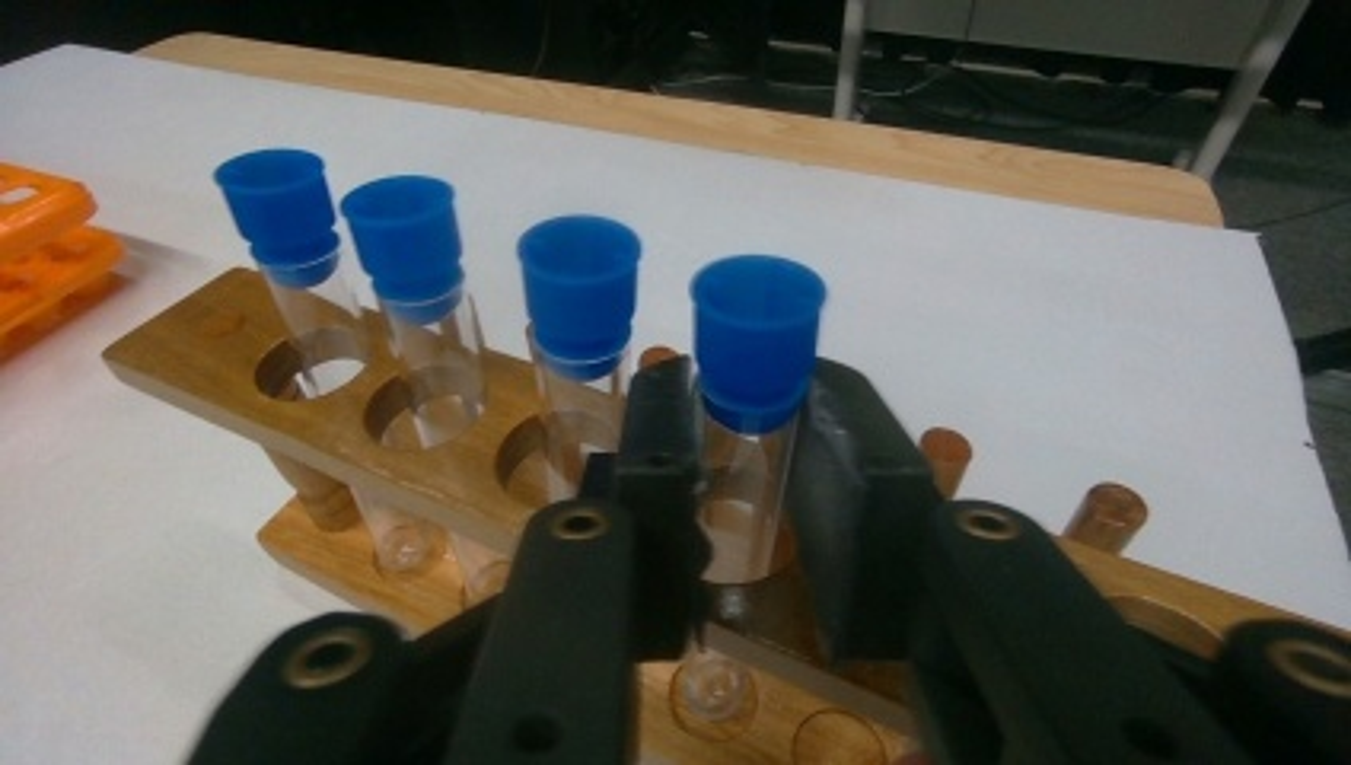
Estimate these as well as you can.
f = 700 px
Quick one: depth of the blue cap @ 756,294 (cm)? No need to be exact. Roughly 8 cm.
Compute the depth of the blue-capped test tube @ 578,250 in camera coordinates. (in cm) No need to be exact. Estimated at 9 cm.
